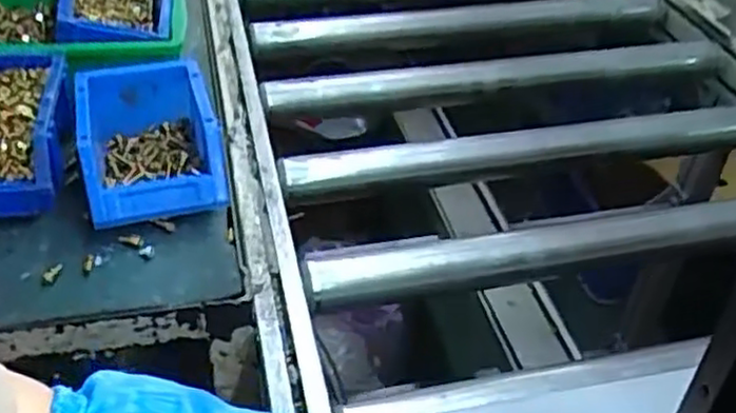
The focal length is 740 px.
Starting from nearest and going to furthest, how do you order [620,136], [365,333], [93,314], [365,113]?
[93,314] < [620,136] < [365,113] < [365,333]

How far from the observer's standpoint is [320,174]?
74.3 centimetres

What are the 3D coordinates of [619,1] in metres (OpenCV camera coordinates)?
(0.373, -0.304, 1.105)

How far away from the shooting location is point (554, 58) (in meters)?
0.961

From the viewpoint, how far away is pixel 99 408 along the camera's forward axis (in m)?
0.261

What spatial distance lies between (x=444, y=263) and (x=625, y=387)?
0.608ft

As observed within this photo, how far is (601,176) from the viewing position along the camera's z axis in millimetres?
1232

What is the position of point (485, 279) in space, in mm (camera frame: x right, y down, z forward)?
(106, 66, 668)

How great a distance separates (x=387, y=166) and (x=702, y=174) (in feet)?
2.039

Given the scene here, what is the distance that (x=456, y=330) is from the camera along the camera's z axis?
4.183 feet

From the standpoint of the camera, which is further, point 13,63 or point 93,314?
point 13,63

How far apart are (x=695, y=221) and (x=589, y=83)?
34.8 centimetres

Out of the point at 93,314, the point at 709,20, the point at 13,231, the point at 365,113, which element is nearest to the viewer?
the point at 93,314

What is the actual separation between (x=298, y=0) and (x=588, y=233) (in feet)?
1.896

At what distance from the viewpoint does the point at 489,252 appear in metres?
0.662

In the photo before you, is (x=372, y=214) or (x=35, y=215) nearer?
(x=35, y=215)

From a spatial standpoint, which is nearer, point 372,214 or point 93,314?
point 93,314

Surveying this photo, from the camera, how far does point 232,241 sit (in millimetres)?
602

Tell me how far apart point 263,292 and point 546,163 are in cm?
38.6

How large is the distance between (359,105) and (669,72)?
1.410 feet

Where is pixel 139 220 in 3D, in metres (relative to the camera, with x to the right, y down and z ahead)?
(-0.182, 0.011, 0.593)

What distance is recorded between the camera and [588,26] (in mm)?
1094

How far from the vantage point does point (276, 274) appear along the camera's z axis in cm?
60.4
